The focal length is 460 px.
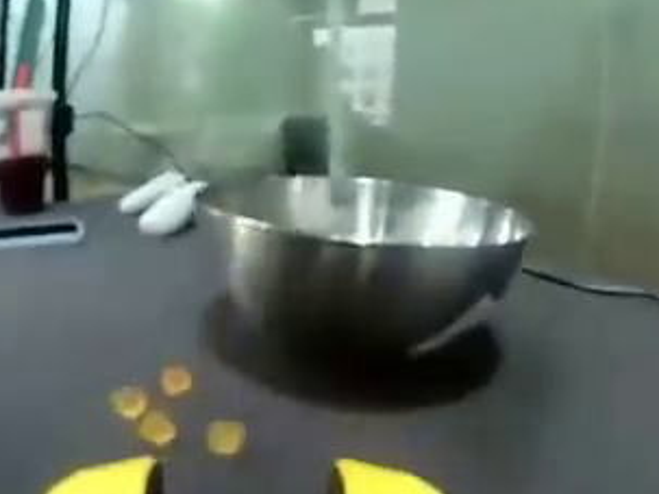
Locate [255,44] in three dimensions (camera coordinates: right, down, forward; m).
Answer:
(-0.132, -0.396, 0.826)

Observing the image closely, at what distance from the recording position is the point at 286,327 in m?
0.228

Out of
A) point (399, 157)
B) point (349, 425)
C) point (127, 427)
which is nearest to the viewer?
point (127, 427)

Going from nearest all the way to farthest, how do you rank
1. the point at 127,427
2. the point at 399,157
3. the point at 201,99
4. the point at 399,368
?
the point at 127,427 < the point at 399,368 < the point at 399,157 < the point at 201,99

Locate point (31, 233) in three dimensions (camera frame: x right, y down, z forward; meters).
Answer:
(-0.335, -0.016, 0.441)

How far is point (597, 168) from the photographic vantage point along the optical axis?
50.9 centimetres

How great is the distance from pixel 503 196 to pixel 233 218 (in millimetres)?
496

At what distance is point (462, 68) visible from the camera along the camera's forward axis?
1.962ft

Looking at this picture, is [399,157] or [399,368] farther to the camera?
[399,157]

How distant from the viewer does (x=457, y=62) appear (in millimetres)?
601

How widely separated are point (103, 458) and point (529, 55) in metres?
0.624

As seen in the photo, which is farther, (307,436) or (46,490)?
(307,436)

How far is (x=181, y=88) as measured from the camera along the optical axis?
98.4 cm

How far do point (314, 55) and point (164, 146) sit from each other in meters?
0.499

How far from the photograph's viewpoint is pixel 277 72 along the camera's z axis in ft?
2.656

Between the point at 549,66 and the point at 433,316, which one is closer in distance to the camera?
the point at 433,316

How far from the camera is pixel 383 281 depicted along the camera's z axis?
0.618 ft

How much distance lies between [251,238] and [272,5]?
0.738 metres

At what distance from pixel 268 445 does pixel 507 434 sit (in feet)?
0.390

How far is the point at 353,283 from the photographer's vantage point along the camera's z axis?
0.190 m

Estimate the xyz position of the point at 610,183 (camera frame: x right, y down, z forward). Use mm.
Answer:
(360, -79, 500)

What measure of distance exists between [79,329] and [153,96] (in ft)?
3.110

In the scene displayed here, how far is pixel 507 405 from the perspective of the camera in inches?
9.12
